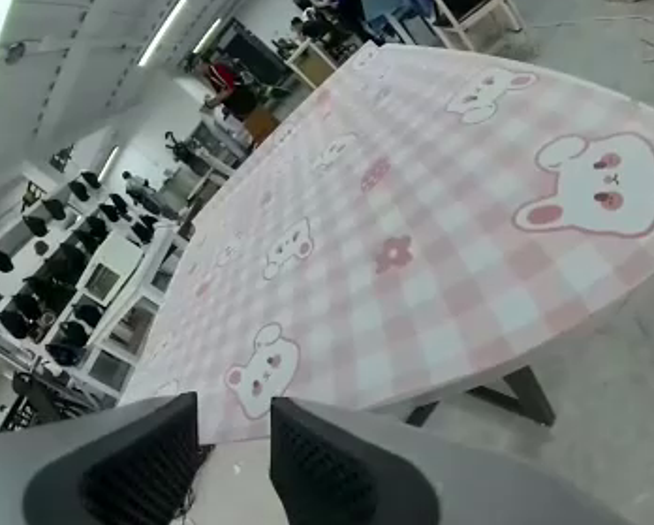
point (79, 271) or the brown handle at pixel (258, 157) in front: not in frame
cloth visible: yes
